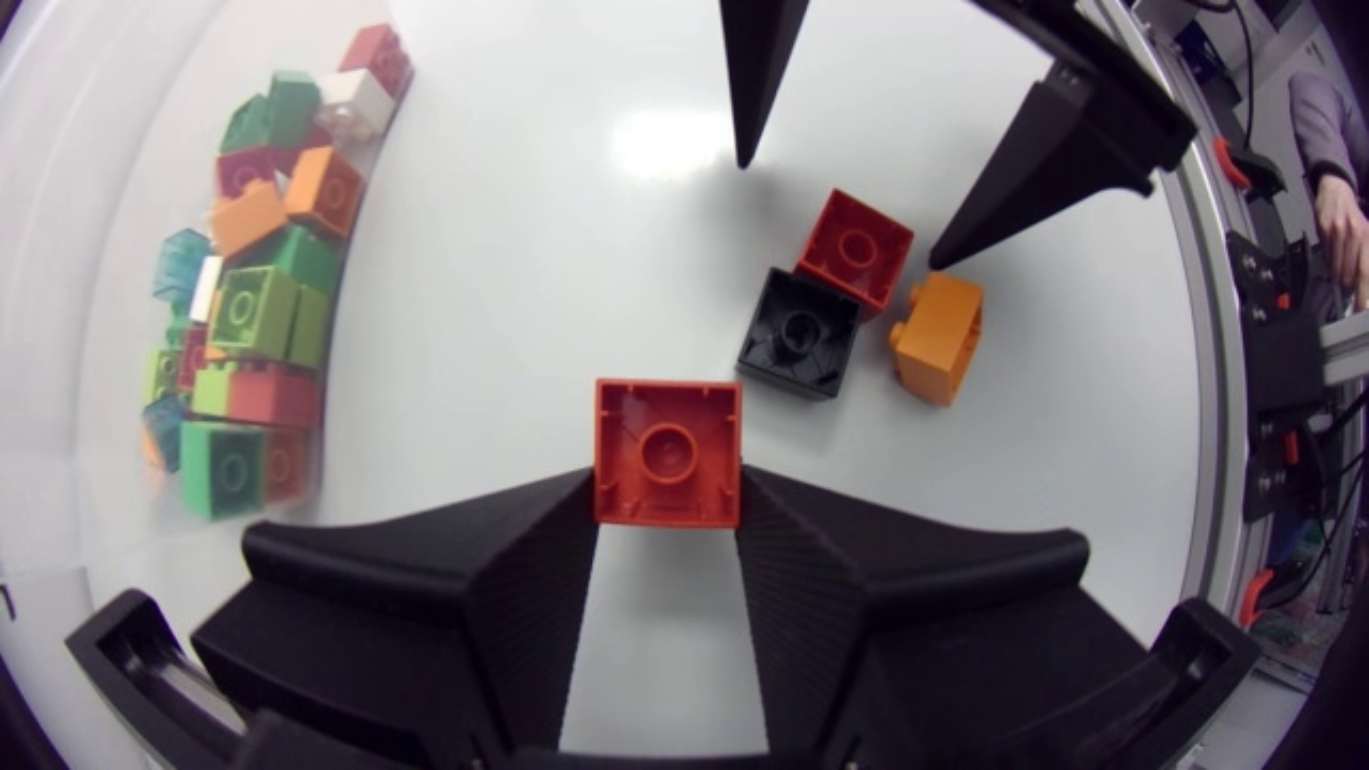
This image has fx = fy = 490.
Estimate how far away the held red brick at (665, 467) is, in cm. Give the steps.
Actual size ≈ 3.1 cm
Opposite edges: (664, 527), (668, 382)
Apparent size = √((668 − 664)² + (527 − 382)²) = 145 px
Distance from the camera = focal length × actual size ÷ apparent size = 490 × 3.1 ÷ 145 = 10.5 cm
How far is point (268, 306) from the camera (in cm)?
13.0
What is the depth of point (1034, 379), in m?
0.153
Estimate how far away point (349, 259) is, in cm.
18.0
